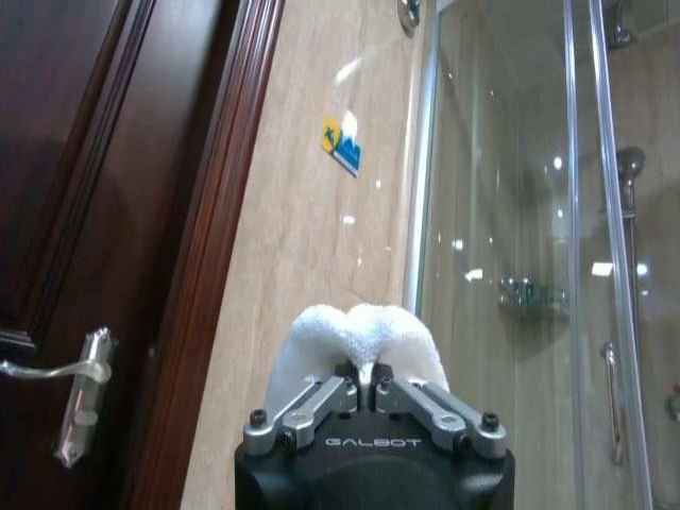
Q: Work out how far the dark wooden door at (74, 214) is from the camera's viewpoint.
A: Approximately 0.530 m.
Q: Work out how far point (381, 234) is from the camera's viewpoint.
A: Approximately 0.901 m.
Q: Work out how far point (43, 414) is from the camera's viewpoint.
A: Approximately 0.482 m.
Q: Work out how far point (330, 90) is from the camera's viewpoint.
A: Approximately 0.807 m.
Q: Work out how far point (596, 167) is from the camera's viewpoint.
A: Approximately 0.739 m.
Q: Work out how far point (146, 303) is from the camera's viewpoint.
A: Approximately 0.574 m.
